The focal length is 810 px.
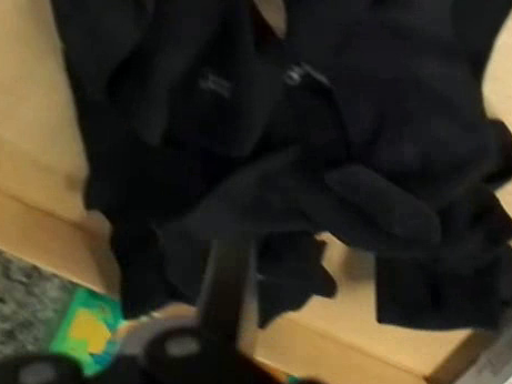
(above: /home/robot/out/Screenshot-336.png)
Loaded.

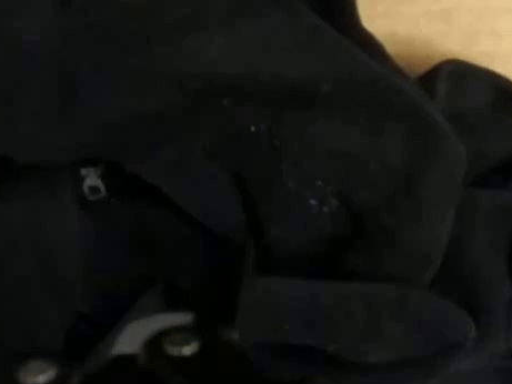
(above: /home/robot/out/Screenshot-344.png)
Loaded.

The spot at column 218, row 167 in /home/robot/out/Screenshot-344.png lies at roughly 227 mm from the camera.
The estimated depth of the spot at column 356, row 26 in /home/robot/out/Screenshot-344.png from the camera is 212 mm.
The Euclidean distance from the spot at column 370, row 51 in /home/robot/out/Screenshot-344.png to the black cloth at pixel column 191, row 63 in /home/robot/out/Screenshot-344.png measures 45 mm.
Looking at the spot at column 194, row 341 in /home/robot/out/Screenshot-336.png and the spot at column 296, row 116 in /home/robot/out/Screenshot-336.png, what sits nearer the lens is the spot at column 194, row 341 in /home/robot/out/Screenshot-336.png.
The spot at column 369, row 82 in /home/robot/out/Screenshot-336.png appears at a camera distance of 416 mm.
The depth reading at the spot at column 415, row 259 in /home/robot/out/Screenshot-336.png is 476 mm.
